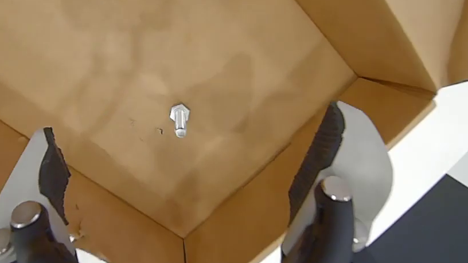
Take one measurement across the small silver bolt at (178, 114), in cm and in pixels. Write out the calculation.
Physical size ~ 2.4 cm
Edges: (175, 135), (181, 103)
Size in the image = sqrt((181 - 175)**2 + (135 - 103)**2) = 33 px
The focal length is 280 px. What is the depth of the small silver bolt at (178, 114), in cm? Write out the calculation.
Depth = focal length * physical size / size in the image = 280 * 2.4 / 33 = 20.4 cm
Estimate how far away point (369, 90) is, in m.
0.19
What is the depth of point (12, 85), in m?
0.19
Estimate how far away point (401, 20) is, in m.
0.13
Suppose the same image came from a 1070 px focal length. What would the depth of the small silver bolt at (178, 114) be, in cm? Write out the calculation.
Depth = focal length * physical size / size in the image = 1070 * 2.4 / 33 = 77.8 cm
